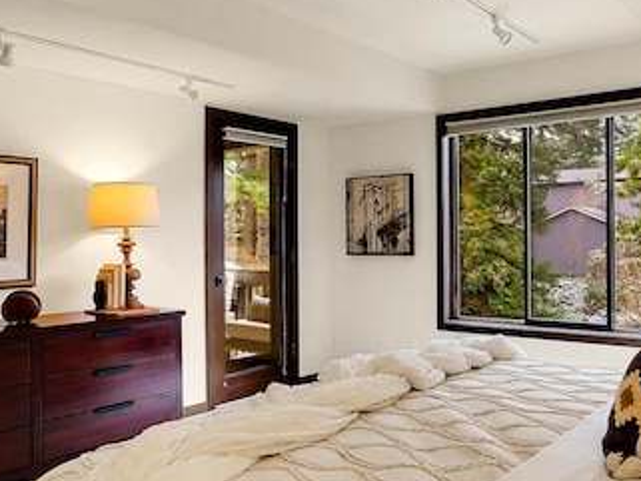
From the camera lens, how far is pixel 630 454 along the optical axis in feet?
5.07

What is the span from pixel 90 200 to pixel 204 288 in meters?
1.09

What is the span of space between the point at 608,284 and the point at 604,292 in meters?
0.07

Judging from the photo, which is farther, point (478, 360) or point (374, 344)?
point (374, 344)

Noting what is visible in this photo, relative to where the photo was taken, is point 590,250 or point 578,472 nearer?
point 578,472

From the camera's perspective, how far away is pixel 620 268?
4.36 metres

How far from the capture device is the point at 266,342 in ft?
17.9

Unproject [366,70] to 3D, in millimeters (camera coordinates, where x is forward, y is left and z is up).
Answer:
(4402, -318, 1146)

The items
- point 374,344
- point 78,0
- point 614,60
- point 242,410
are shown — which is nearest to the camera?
point 242,410

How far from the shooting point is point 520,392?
2.41m

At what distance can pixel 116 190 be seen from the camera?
157 inches

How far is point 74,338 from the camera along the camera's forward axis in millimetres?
3628

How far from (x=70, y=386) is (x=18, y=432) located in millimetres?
315

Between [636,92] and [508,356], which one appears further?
[636,92]

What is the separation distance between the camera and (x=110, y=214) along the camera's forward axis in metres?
3.97

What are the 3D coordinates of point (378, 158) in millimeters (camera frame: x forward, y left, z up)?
(5541, -502, 696)

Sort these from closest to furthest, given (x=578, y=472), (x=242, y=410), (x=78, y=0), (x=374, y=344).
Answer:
(x=578, y=472) < (x=242, y=410) < (x=78, y=0) < (x=374, y=344)

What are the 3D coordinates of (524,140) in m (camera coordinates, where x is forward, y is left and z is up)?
(4.81, -1.54, 0.75)

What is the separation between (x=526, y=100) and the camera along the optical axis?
4689 millimetres

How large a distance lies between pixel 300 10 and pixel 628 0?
1813 mm

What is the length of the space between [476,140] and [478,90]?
0.39 m

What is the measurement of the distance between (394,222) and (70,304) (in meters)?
2.50

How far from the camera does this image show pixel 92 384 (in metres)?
3.71
